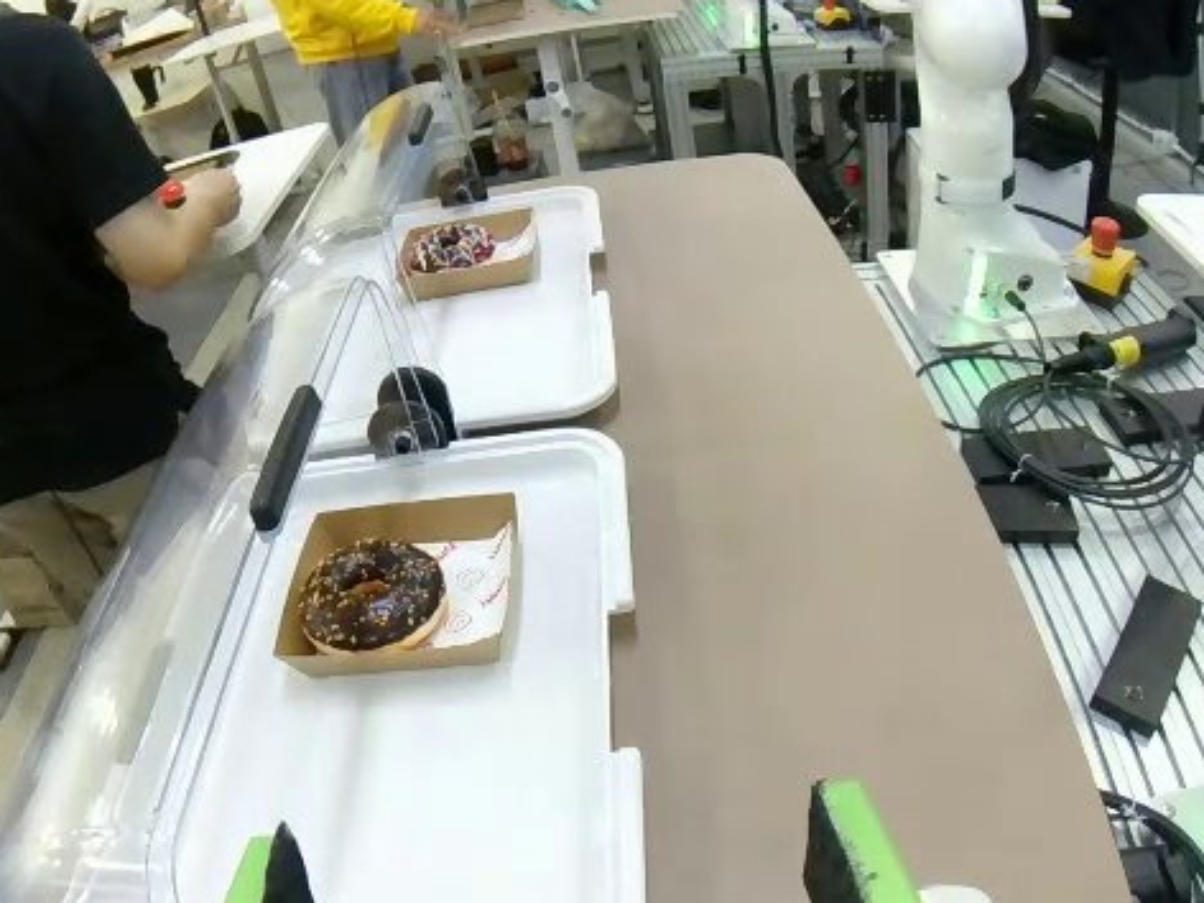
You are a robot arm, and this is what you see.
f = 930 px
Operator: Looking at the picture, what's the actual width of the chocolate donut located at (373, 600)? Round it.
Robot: The chocolate donut located at (373, 600): about 4 inches.
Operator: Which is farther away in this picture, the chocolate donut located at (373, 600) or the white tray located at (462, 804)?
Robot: The chocolate donut, by depth.
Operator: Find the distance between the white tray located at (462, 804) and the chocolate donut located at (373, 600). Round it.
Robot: It's about 6 inches.
